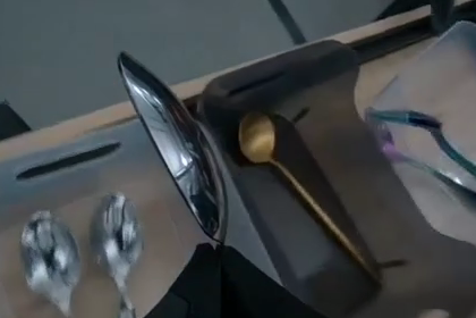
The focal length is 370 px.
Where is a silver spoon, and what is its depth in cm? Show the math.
Pixel: (51, 256)
Edges: (43, 212), (59, 309)
Apparent span = √((59 - 43)² + (309 - 212)²) = 98 px
True span ≈ 6.1 cm
Distance = focal length · true span / apparent span = 370 · 6.1 / 98 = 23.0 cm
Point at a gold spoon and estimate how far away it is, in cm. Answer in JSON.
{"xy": [257, 133], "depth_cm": 28.8}
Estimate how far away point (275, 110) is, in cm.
31.5
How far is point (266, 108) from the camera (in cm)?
31.0
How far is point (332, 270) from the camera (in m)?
0.290
